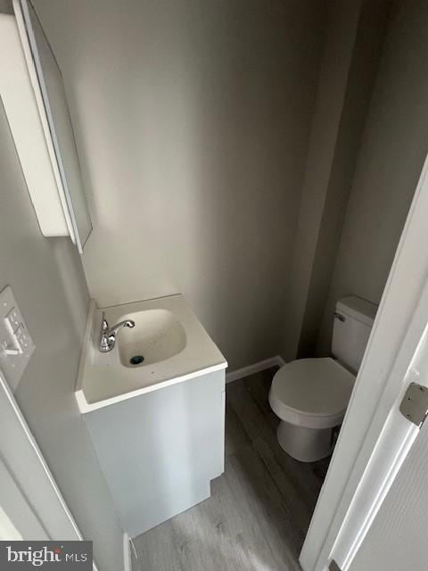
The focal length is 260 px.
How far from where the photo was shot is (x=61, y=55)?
943mm

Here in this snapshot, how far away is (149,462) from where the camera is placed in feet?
3.51

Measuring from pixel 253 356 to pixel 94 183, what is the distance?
1.59m

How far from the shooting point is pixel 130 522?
117 cm

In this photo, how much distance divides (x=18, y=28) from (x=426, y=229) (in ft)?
2.90

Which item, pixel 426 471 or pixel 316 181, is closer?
pixel 426 471

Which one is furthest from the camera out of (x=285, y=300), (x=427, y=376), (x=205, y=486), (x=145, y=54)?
(x=285, y=300)

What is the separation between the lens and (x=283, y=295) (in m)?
1.89

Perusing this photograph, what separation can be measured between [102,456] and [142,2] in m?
1.69

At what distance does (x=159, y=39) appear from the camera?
1026 mm

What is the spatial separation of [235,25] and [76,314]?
137cm

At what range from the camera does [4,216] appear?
52cm

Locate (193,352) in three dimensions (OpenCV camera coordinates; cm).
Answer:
(-9, 28, 109)

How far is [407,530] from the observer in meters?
0.67

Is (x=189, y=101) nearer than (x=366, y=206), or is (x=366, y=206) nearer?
(x=189, y=101)

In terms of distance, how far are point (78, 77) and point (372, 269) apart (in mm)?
1614

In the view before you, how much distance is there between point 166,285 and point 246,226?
59 cm

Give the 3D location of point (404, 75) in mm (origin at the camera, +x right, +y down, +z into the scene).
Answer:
(835, -922, 1140)

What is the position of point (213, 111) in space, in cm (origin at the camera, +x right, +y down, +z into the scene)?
(0, -81, 121)

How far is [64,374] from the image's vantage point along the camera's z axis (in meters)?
0.76

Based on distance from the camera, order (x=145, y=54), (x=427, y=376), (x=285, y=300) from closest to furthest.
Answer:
(x=427, y=376)
(x=145, y=54)
(x=285, y=300)

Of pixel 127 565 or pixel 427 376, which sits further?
pixel 127 565

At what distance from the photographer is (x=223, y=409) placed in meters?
1.13
